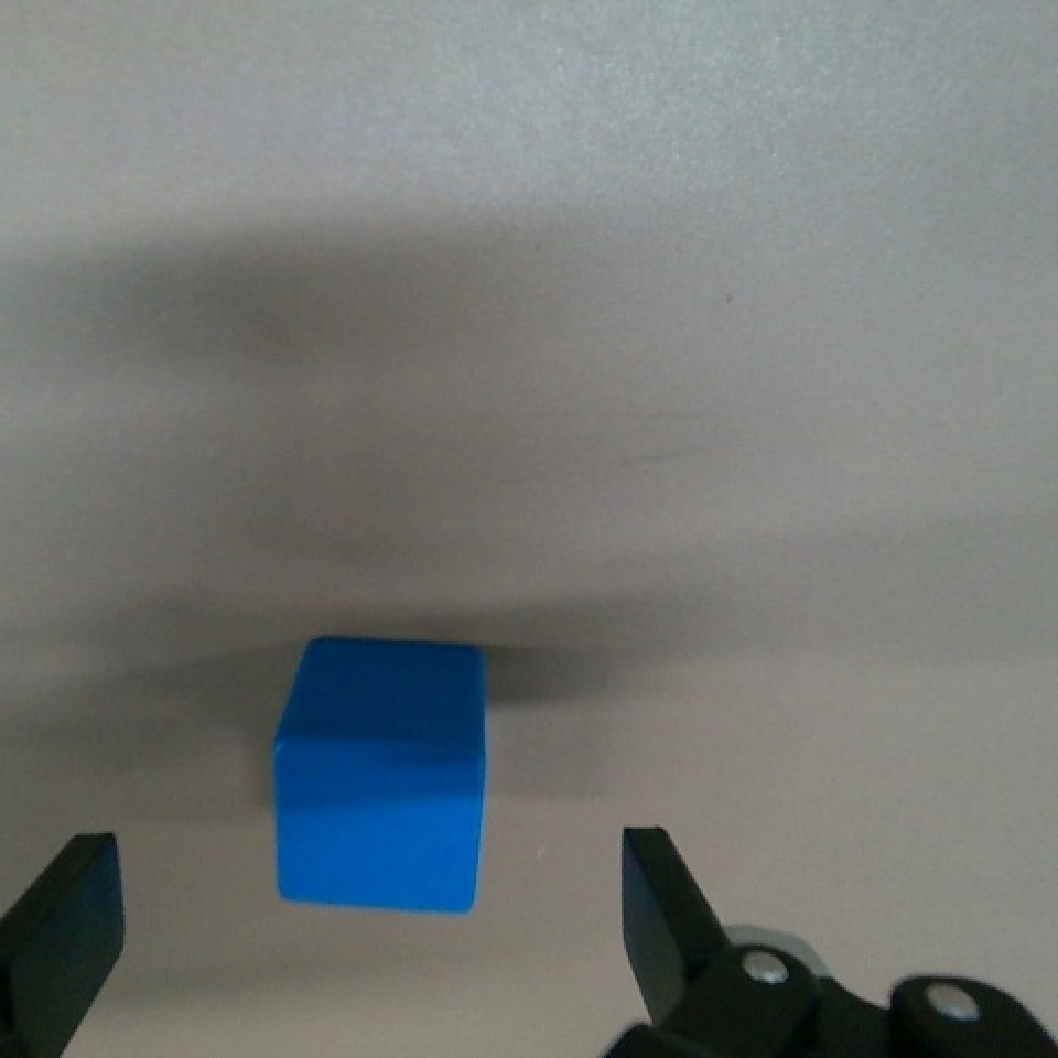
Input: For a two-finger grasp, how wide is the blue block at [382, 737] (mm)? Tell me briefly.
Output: The true width of the blue block at [382, 737] is 50 mm.
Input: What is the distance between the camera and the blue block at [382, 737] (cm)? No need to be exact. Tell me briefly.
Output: The estimated depth of the blue block at [382, 737] from the camera is 20 cm.
